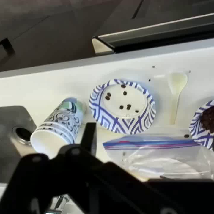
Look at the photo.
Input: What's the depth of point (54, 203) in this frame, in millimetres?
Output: 863 millimetres.
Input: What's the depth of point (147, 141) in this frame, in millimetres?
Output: 518 millimetres.
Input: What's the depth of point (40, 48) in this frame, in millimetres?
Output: 665 millimetres.
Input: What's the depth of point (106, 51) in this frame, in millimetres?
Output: 487 millimetres.
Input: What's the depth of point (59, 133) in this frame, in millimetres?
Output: 427 millimetres.
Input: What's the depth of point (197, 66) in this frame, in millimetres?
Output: 410 millimetres.
